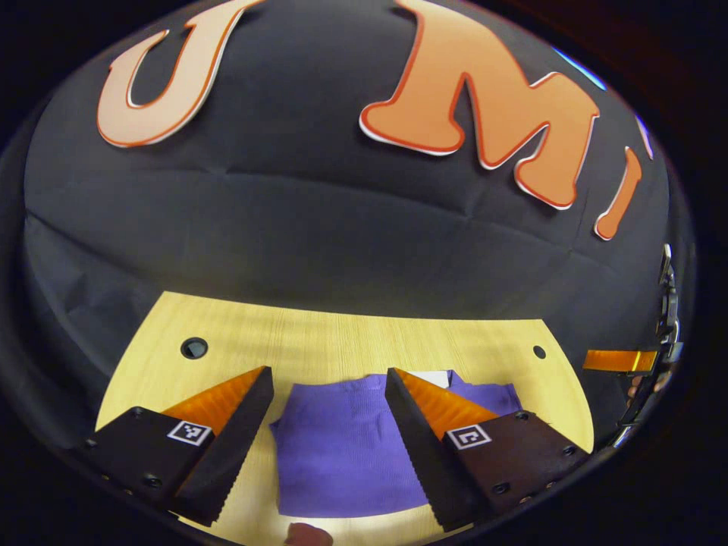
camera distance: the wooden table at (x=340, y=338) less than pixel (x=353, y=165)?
No.
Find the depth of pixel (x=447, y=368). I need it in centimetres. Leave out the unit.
44.4
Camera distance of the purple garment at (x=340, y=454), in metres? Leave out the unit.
0.253
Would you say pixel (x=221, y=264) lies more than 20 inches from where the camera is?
No.
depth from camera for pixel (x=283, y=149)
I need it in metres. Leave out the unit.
0.256
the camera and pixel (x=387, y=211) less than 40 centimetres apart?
Yes.
